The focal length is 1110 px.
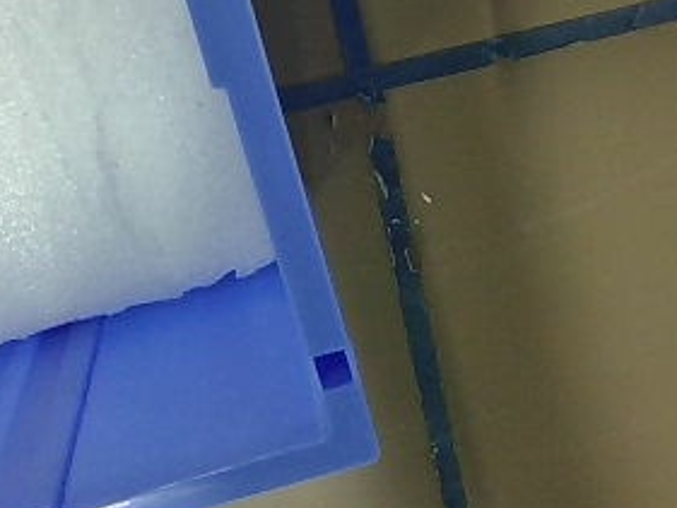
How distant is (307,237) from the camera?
27.9 cm

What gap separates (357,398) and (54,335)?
0.144m

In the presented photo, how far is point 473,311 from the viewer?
443 millimetres

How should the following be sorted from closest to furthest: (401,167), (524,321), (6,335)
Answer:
(6,335)
(401,167)
(524,321)

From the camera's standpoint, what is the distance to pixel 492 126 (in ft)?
1.365

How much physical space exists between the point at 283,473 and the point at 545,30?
197 millimetres

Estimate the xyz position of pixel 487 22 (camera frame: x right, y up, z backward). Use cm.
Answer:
(5.5, 8.4, -40.1)

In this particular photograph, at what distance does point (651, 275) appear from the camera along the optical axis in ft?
1.465

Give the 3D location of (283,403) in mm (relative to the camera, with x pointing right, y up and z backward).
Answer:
(-16, -42, -319)

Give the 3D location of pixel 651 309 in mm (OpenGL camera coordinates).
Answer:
(126, -22, -452)

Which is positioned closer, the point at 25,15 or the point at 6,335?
the point at 25,15

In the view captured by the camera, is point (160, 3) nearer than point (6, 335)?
Yes

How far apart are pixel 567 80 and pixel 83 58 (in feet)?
0.582

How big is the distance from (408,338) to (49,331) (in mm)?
138

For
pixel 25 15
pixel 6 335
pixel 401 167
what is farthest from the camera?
pixel 401 167

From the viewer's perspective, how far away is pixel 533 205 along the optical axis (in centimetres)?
43.0

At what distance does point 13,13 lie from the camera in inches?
13.81

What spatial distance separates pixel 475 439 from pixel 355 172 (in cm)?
12.7

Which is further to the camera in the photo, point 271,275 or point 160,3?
point 271,275

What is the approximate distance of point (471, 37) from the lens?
402 mm

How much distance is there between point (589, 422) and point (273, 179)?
24.4 cm

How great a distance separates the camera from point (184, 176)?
1.235 ft

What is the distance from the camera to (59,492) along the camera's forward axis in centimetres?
30.7
